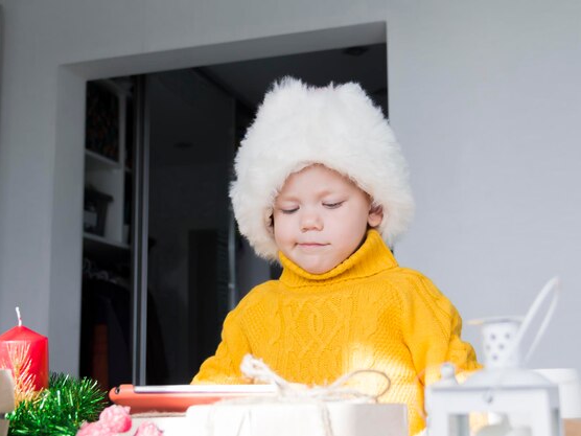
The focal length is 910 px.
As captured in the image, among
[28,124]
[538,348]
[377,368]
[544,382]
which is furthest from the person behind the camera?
[28,124]

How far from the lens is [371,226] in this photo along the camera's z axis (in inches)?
54.7

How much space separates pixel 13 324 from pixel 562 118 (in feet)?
6.99

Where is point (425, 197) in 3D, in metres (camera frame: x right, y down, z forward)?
(0.44, -0.07, 2.97)

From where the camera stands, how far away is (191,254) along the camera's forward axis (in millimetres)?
4665

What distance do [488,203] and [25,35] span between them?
196 centimetres

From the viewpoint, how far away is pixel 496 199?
9.57 ft

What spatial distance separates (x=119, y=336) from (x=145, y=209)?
23.8 inches

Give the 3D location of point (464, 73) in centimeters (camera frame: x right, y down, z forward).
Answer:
(58, -48, 304)

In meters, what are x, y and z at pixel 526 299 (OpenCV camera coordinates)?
(0.73, 0.25, 2.83)

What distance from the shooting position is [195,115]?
4594mm

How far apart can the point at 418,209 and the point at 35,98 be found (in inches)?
63.3

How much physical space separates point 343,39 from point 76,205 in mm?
1248

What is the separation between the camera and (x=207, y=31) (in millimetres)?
3330

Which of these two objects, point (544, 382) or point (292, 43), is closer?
point (544, 382)

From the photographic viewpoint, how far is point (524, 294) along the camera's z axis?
2.83m

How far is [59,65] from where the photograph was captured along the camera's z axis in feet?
11.7

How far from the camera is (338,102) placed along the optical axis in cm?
134

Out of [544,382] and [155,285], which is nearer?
[544,382]

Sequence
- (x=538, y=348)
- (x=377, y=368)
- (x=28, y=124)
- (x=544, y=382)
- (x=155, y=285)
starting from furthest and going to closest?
(x=155, y=285), (x=28, y=124), (x=538, y=348), (x=377, y=368), (x=544, y=382)

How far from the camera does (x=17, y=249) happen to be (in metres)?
3.49

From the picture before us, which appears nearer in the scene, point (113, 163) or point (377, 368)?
point (377, 368)

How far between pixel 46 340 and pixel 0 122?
8.88 feet
